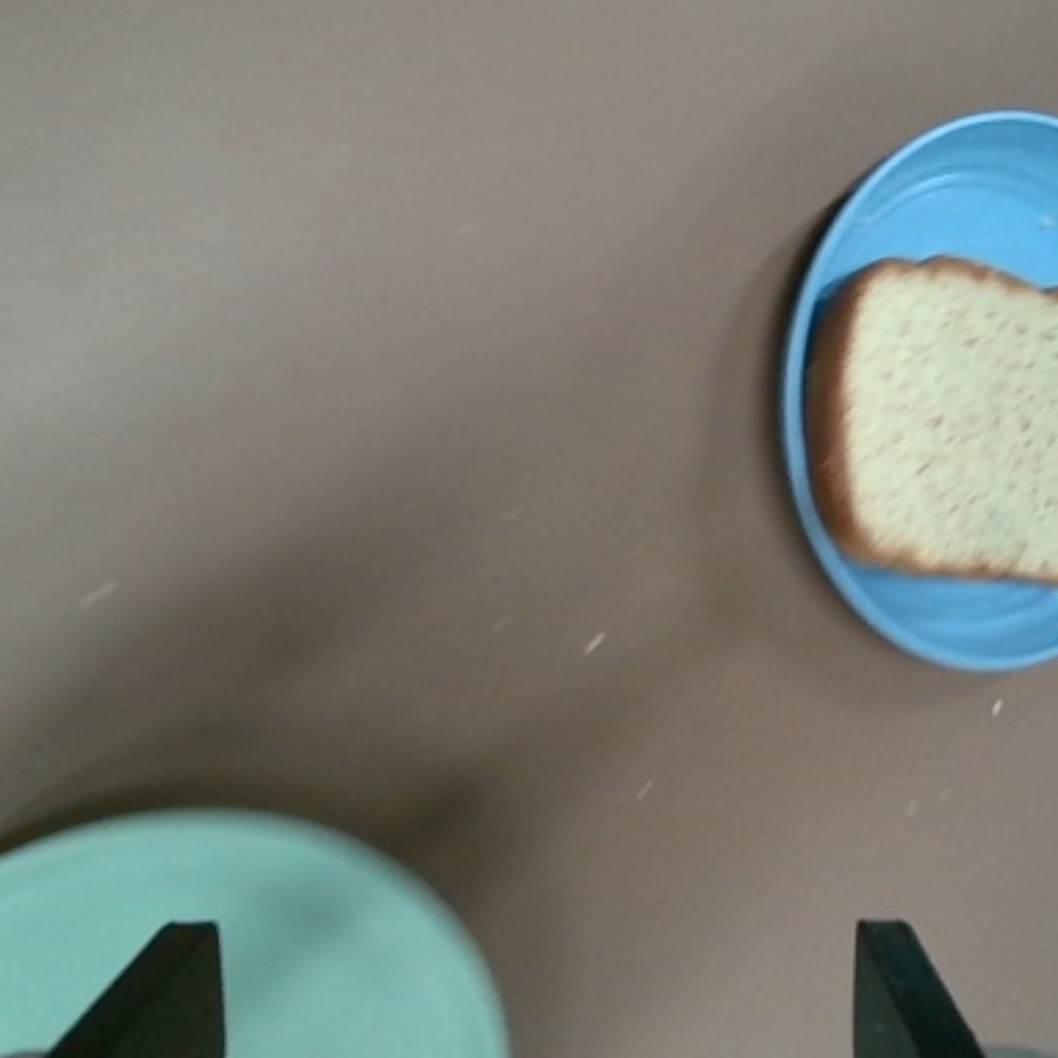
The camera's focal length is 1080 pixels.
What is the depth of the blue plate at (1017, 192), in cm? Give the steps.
Actual span ~ 19.9 cm
Opposite edges: (997, 114), (997, 668)
Span in pixels = 668 - 114 = 554 px
Distance = focal length * actual span / span in pixels = 1080 * 19.9 / 554 = 38.8 cm
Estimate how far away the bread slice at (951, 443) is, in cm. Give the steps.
Actual span ~ 10.8 cm
Opposite edges: (940, 575), (968, 260)
Span in pixels = sqrt((968 - 940)**2 + (575 - 260)**2) = 316 px
Distance = focal length * actual span / span in pixels = 1080 * 10.8 / 316 = 36.9 cm
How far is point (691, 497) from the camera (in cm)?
36.5
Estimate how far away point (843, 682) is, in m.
0.40
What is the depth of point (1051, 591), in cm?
42.1
